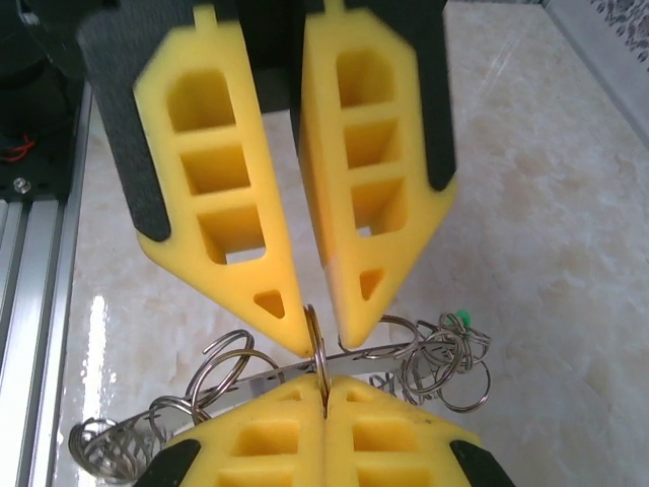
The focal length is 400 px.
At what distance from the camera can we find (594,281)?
41.9cm

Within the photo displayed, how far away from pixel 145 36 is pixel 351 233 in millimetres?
49

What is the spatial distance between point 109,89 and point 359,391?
72mm

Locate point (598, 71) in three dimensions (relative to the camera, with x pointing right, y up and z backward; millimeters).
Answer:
(433, 278, -623)

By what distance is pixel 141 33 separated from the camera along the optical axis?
66mm

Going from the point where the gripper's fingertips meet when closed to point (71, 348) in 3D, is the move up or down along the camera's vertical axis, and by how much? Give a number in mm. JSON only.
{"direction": "down", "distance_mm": 44}

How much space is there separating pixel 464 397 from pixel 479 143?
311 millimetres

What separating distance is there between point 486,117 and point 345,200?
1.711 ft

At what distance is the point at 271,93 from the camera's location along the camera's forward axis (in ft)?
0.391

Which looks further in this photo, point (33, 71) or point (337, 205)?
point (33, 71)

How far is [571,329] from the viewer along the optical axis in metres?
0.387

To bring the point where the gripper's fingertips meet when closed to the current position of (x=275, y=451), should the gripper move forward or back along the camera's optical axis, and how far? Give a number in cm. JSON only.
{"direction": "back", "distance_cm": 2.1}

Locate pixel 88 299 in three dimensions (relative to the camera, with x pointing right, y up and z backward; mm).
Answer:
(-199, -44, -333)

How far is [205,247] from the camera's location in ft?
0.238

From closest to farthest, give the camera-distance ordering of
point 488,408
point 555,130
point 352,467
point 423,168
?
point 352,467, point 423,168, point 488,408, point 555,130

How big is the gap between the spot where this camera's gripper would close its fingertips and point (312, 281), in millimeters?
278

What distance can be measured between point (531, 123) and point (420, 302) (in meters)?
0.328

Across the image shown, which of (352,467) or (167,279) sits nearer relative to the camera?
(352,467)

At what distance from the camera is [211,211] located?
0.072 m

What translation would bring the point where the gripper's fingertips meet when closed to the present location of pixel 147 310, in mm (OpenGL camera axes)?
(-150, -18, -242)

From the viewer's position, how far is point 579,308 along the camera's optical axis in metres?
0.401

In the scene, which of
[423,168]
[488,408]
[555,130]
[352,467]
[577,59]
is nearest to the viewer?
[352,467]

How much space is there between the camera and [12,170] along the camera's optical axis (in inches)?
14.56

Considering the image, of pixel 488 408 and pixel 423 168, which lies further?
pixel 488 408

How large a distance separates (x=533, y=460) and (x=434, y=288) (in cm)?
16.2

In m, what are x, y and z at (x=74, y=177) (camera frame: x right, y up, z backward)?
(-0.246, 0.070, -0.389)

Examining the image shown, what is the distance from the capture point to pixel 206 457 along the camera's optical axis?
5.9 centimetres
